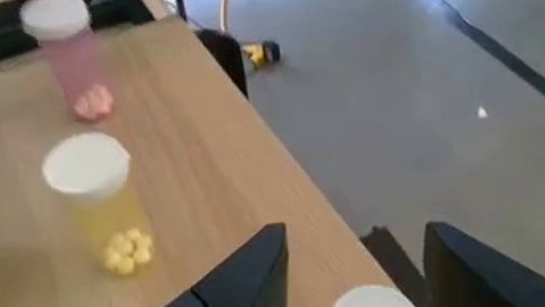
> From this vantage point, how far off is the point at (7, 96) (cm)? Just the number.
28.7
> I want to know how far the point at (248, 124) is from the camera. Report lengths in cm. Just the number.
27.0
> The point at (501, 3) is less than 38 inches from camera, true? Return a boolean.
False
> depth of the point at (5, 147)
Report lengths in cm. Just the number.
26.4
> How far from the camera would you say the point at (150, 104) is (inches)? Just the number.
11.0
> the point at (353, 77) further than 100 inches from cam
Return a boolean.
False
